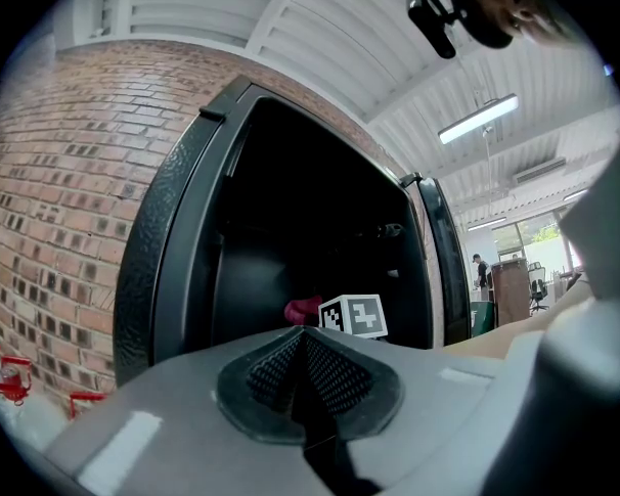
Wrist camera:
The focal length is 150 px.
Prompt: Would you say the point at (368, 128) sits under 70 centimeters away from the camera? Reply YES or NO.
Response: NO

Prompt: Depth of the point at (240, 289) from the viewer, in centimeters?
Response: 34.9

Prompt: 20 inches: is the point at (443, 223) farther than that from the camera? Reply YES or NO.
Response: NO

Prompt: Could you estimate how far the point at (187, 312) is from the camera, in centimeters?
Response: 5.5

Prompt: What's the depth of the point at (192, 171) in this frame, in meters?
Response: 0.069

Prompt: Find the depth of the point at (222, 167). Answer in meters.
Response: 0.081

